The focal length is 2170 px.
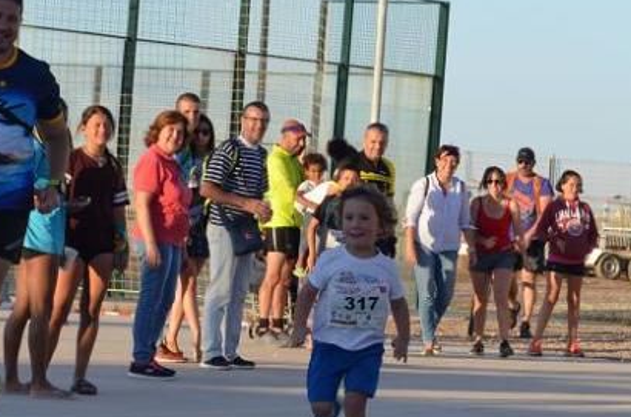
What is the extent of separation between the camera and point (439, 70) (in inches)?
1031

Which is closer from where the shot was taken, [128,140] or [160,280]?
[160,280]

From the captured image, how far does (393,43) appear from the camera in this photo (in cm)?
2620

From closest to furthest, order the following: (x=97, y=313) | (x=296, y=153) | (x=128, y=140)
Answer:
(x=97, y=313)
(x=296, y=153)
(x=128, y=140)

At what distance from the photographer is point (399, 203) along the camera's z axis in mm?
26545

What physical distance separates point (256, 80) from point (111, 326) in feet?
17.2

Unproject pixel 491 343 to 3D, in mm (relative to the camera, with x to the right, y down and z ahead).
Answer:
(1766, 1357, 21692)

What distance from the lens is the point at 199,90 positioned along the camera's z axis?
25177 mm

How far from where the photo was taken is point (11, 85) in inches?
375

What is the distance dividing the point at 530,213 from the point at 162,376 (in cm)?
869

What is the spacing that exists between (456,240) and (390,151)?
656 centimetres

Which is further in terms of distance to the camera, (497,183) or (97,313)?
(497,183)

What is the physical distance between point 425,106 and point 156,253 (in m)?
12.7

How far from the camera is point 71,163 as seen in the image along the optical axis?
1307cm

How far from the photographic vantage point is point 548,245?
2084 cm

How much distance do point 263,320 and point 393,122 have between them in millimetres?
7516

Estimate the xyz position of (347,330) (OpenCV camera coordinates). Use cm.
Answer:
(14, 54, 954)

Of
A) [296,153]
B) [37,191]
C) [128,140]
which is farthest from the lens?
[128,140]

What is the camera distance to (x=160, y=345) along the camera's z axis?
16356 mm

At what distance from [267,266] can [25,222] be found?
8992 mm

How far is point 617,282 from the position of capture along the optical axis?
4776 centimetres

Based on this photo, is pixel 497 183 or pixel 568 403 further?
pixel 497 183

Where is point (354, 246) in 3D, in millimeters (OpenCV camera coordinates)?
(179, 176, 9885)
